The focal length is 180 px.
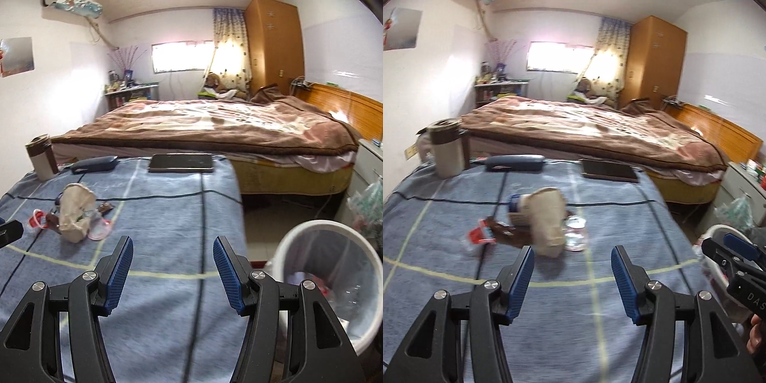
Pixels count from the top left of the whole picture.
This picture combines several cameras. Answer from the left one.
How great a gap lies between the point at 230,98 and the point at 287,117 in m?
1.29

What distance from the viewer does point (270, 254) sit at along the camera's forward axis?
811mm

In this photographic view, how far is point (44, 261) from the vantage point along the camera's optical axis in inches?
8.06

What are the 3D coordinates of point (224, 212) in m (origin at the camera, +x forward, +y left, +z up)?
(0.290, -0.053, -0.034)

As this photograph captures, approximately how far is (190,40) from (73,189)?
2.93 metres

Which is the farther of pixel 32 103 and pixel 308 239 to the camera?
pixel 32 103

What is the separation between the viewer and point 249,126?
93.0 centimetres

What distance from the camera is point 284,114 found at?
4.243 ft

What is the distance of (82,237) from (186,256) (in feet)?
0.55

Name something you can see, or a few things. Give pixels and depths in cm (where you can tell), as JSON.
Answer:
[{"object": "white nightstand", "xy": [381, 179]}, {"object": "cloth", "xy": [164, 218], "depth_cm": 29.2}, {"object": "white trash bin", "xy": [332, 283]}, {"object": "brown blanket", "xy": [220, 124], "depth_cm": 98.6}]

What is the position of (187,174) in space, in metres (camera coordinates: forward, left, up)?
(0.411, 0.008, 0.040)

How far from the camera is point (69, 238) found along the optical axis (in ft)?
0.76

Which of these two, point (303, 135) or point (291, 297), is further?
point (303, 135)

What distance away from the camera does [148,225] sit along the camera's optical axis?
280 millimetres

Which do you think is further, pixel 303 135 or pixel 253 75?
pixel 253 75

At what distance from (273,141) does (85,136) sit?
88.7cm

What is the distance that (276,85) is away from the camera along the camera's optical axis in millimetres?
1685

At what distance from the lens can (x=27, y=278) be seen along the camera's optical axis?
170 millimetres
